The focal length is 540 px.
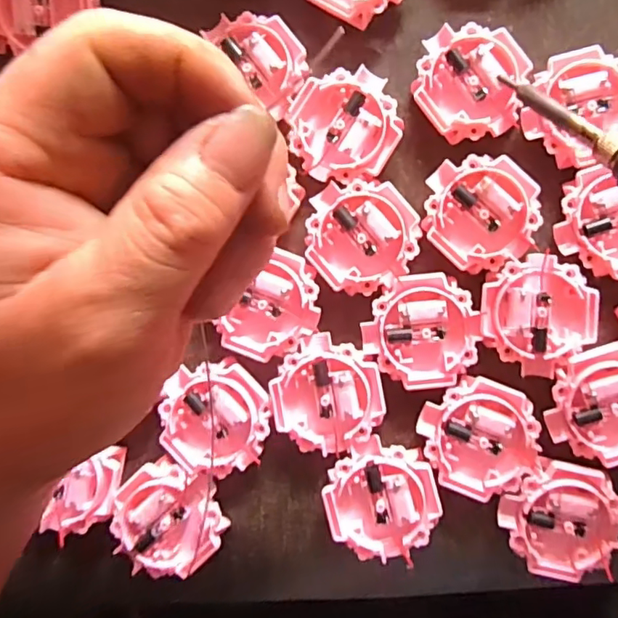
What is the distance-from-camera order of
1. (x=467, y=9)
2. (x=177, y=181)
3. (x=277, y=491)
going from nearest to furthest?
(x=177, y=181) < (x=467, y=9) < (x=277, y=491)

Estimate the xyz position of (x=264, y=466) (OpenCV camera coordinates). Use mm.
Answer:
(-20, 77, 280)

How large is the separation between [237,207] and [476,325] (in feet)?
0.520

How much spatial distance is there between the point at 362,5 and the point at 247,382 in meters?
0.188

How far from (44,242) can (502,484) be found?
21.5cm

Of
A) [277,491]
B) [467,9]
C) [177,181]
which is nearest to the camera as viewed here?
[177,181]

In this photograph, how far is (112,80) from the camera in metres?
0.117

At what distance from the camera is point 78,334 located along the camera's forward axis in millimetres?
116

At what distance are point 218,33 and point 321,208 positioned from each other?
9.9 centimetres

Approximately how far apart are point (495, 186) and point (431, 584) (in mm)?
214

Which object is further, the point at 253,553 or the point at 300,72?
the point at 253,553

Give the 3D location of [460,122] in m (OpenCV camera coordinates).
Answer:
(0.071, -0.088, 0.238)

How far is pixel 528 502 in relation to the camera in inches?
9.68

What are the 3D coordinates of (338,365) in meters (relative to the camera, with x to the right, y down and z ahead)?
(0.015, 0.026, 0.258)

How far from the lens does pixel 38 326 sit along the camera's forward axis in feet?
0.380

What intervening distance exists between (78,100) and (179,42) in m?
0.024

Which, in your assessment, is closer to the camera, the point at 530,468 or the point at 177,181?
the point at 177,181

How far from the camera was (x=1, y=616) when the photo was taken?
2.939 ft

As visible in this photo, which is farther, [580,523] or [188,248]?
[580,523]

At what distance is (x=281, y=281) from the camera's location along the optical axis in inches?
10.09

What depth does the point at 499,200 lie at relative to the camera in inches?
9.26

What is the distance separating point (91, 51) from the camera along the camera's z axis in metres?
0.113

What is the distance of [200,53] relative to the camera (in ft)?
0.389
